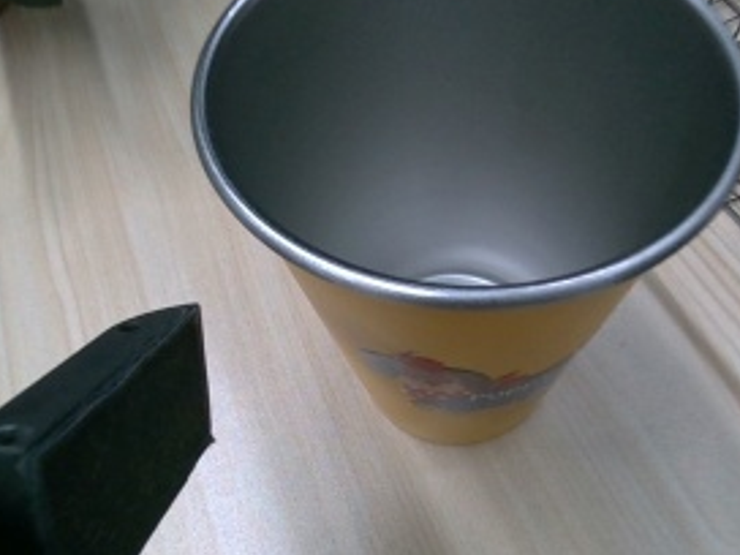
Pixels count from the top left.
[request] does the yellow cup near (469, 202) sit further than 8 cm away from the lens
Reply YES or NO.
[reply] YES.
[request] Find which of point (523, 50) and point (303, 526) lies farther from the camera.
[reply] Point (303, 526).
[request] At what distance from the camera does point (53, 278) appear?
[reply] 21.8 cm.
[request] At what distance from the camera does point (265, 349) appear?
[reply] 19.5 cm.
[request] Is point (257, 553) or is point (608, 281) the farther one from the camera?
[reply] Point (257, 553).
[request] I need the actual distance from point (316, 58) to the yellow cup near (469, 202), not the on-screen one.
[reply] 6.3 cm.
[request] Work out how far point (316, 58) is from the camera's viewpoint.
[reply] 12.4 cm.
